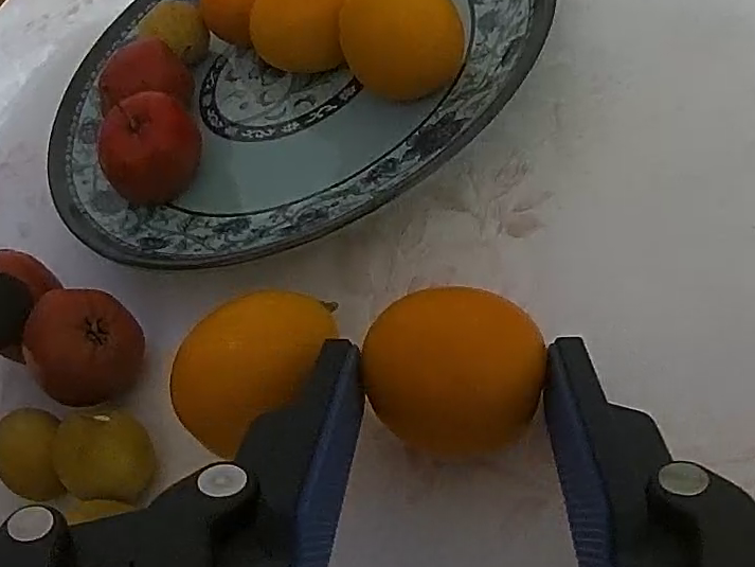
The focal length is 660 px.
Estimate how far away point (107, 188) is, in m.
0.184
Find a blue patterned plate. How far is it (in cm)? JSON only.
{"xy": [299, 154], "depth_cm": 17.9}
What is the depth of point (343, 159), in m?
0.173
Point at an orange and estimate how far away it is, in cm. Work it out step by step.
Location: (452, 359)
Edges: (453, 287), (453, 456)
Size in the image = 456 - 287 = 169 px
Actual size ~ 3.0 cm
Distance = focal length * actual size / size in the image = 660 * 3.0 / 169 = 11.7 cm
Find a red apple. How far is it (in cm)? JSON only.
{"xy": [146, 140], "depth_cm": 16.2}
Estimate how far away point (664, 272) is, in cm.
13.7
